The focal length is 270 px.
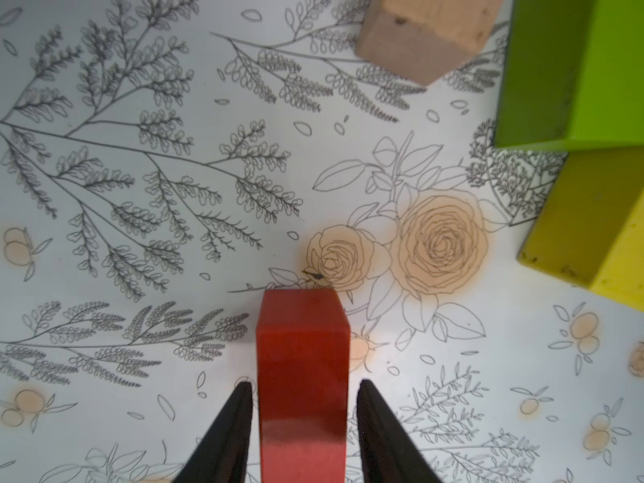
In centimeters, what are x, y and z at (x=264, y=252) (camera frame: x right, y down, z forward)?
(-2.3, 0.4, 10.5)

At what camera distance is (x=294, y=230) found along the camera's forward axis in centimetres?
10.5

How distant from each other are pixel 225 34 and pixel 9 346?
0.14 m

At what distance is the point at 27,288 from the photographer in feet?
0.32

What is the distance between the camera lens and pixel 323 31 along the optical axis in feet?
0.30

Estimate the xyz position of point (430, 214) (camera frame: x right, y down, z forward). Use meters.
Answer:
(0.042, -0.010, 0.111)

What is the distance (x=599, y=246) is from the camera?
9.4 centimetres

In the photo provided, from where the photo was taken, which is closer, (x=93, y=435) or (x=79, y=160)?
(x=79, y=160)

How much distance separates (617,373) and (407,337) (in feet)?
0.34

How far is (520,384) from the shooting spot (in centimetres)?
13.3

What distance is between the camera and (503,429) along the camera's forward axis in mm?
138

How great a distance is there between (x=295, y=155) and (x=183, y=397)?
0.11 meters

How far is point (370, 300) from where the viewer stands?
115mm

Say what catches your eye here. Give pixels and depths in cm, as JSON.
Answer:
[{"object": "yellow block", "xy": [620, 234], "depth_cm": 9.1}, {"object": "plain wood block", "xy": [420, 33], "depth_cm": 7.3}]

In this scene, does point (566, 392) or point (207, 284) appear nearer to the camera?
point (207, 284)

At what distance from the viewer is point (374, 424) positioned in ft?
0.24

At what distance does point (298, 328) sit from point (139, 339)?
0.07 m

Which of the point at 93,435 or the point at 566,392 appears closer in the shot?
the point at 93,435
